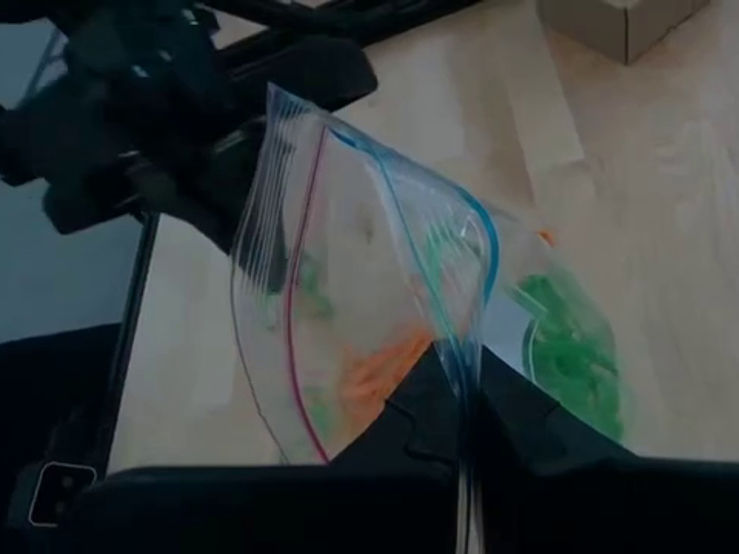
Query: gripper pushed 20 centimetres where it points... still short of the cardboard box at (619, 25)? Yes or no?
Result: Yes
Query: Determine whether the cardboard box is positioned to the right of the gripper in the frame. Yes or no?
Result: Yes
